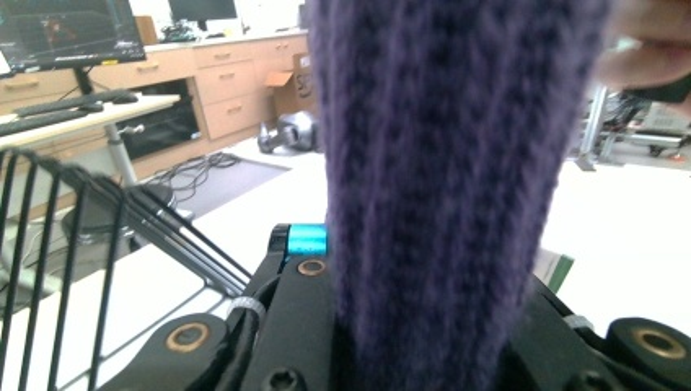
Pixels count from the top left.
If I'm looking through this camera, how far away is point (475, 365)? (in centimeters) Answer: ~6.2 cm.
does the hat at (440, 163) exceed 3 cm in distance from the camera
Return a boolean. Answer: True
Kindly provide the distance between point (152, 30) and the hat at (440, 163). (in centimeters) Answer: ~296.0 cm.
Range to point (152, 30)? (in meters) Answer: ~2.426 m.
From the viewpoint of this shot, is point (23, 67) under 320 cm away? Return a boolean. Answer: True
